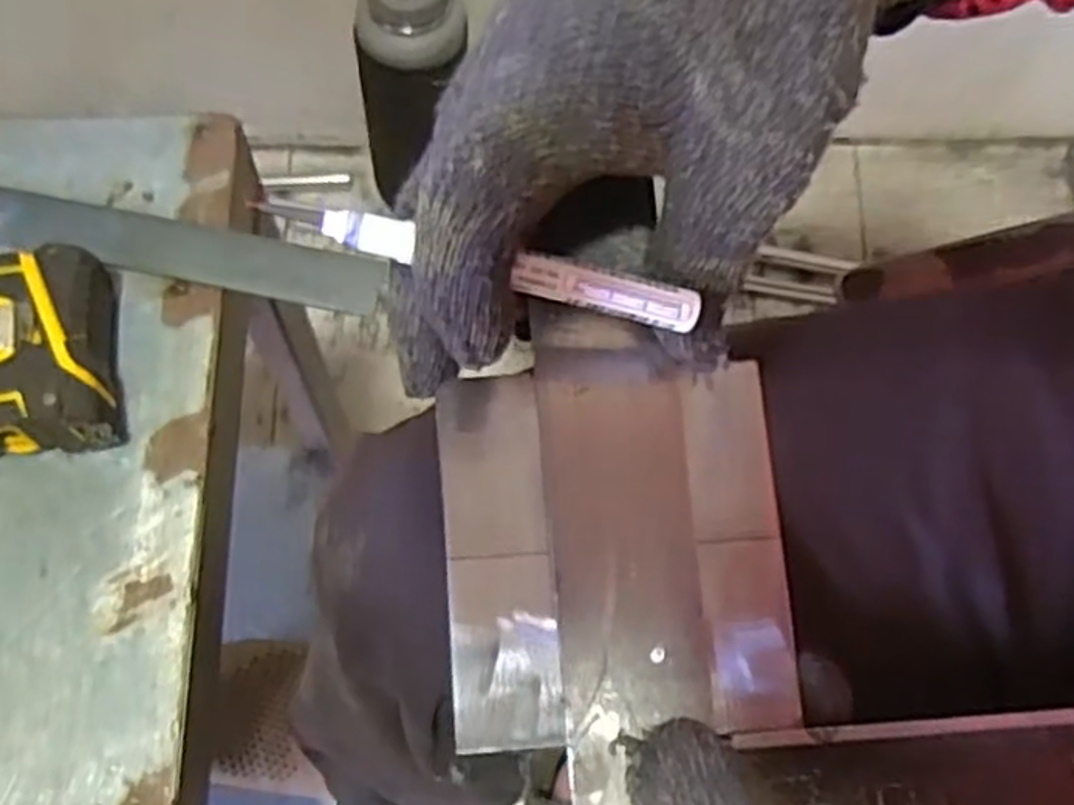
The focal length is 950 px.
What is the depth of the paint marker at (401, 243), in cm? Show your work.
Opposite edges: (256, 208), (700, 315)
True span across the view: about 12.1 cm
Span in the image = sqrt((700 - 256)^2 + (315 - 208)^2) = 457 px
Depth = focal length * true span / span in the image = 950 * 12.1 / 457 = 25.2 cm
